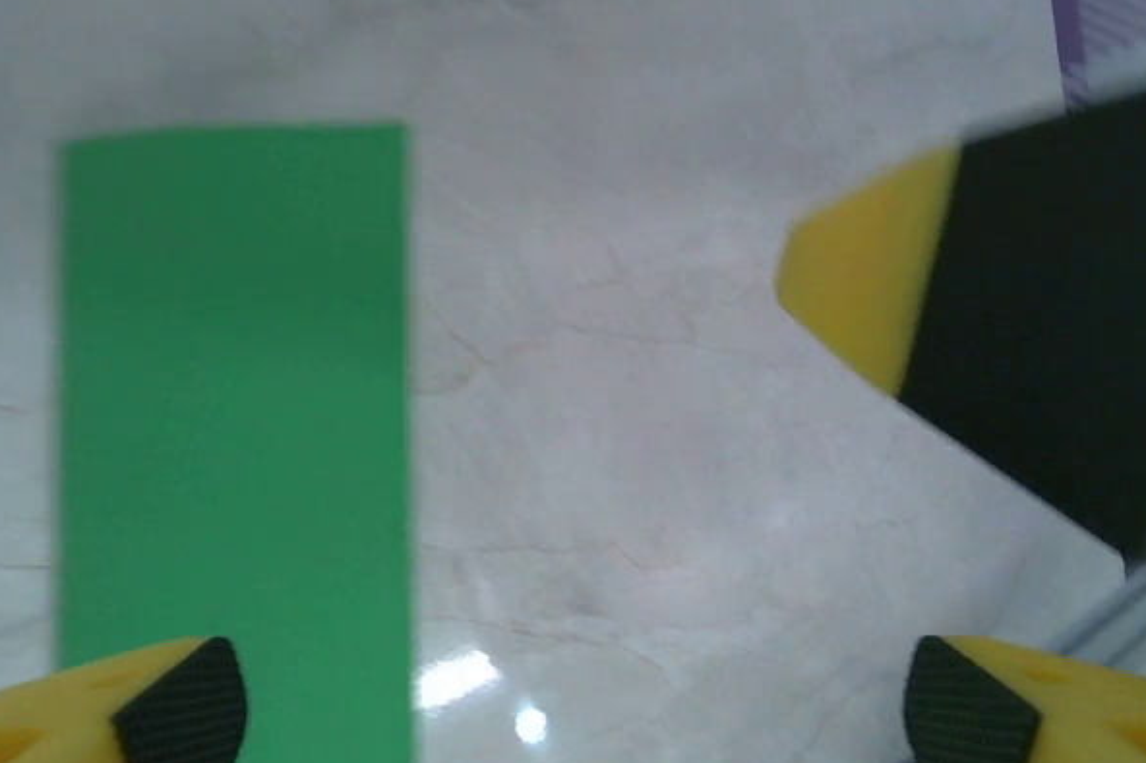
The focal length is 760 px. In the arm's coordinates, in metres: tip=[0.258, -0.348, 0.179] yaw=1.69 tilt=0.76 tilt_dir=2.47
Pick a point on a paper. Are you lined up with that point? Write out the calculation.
Paper: at (239, 448)
Where the gripper would land if it went straight down: (268, 533)
Offset right in the picture ≈ -0.009 m
Offset up in the picture ≈ 0.025 m
Picture right, in the arm's axes = (cos(yaw), sin(yaw)) = (cos(1.69), sin(1.69)) = (-0.119, 0.993)
Picture up, in the arm's axes = (-sin(yaw), cos(yaw)) = (-0.993, -0.119)
Move = offset right × picture right + offset up × picture up = -0.009 × (-0.119, 0.993) + 0.025 × (-0.993, -0.119) = (-0.024, -0.012) m
Goal = tip + move = (0.258, -0.348) + (-0.024, -0.012) = (0.234, -0.360) m
Distance to move = √((-0.024)² + (-0.012)²) = 0.027 m
Lined up (within 0.02 m)? 0.027 ≥ 0.02, so no
